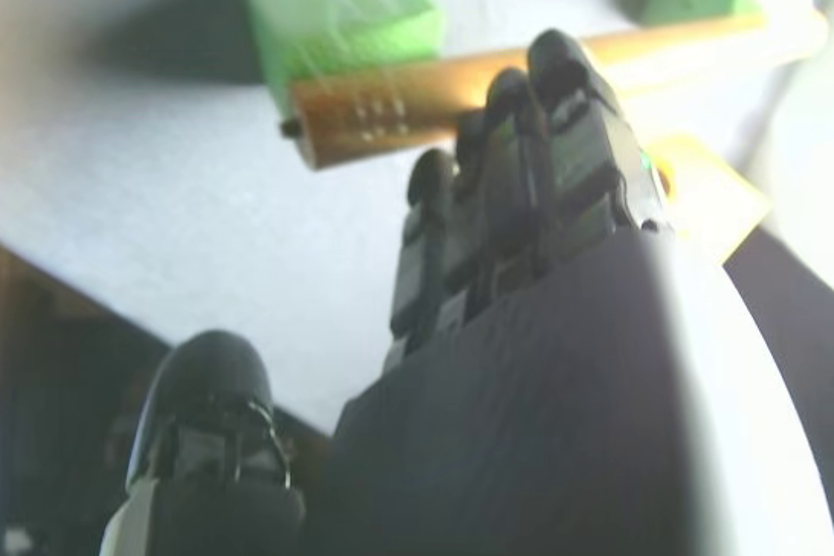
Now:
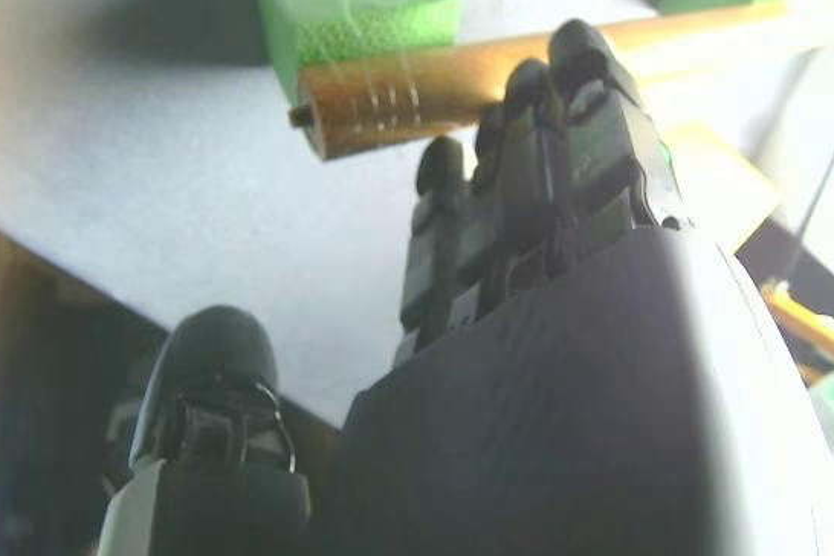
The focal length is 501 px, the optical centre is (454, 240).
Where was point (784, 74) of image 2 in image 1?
[771, 85]
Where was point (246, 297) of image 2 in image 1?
[243, 309]
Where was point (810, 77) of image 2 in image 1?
[797, 87]
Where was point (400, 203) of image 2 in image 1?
[392, 214]
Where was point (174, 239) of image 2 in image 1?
[172, 253]
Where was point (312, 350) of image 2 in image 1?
[309, 363]
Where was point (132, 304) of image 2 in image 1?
[130, 318]
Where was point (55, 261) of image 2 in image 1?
[56, 276]
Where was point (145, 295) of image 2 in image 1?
[144, 309]
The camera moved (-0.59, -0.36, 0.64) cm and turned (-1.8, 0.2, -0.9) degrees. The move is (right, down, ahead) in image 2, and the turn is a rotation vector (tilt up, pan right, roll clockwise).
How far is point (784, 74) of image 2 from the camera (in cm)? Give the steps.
In image 1: (771, 85)
Lens distortion: small
Corrected for the turn = (771, 85) rotated by (1.8, -0.2, 0.9) degrees = (774, 73)
Parallax in x = 774 - 784 = -10 px
Pixels from centre = 774 - 454 = 320 px
Depth = (focal length × move right - pixels from centre × move ahead) / parallax = (501 × (-0.59) - 320 × 0.64) / (-10) = (-295.59 - 204.8) / (-10) = -500.39 / (-10) = 50.0 cm
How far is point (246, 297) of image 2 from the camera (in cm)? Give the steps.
In image 1: (243, 309)
Lens distortion: small
Corrected for the turn = (243, 309) rotated by (1.8, -0.2, 0.9) degrees = (241, 290)
Parallax in y = 290 - 297 = -7 px, too small to triangulate
Estimated depth ≈ 34.0 cm
